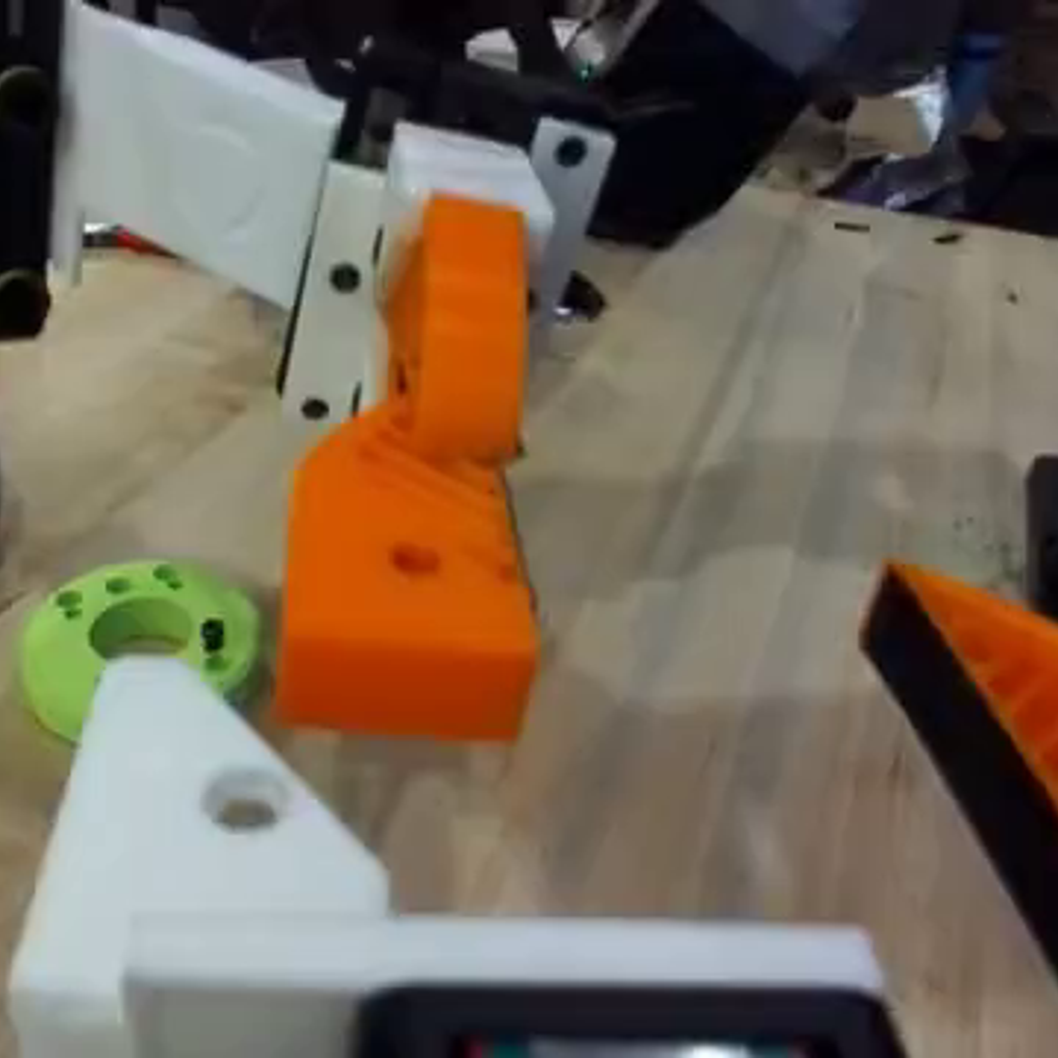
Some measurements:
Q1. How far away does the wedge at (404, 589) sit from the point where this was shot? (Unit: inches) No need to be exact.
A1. Looks like 6 in.

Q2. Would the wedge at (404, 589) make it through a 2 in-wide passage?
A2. yes

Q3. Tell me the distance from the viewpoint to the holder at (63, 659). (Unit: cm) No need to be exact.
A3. Looks like 38 cm.

